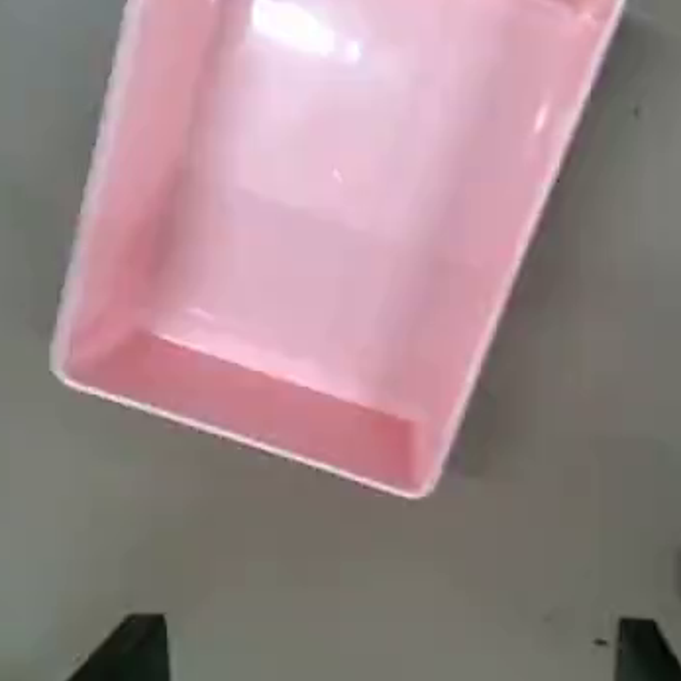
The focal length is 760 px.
sideways and up-down end effector shift to the pink box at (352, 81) = 5 cm left, then 20 cm up
fingertip advance needed to reach the pink box = 36 cm
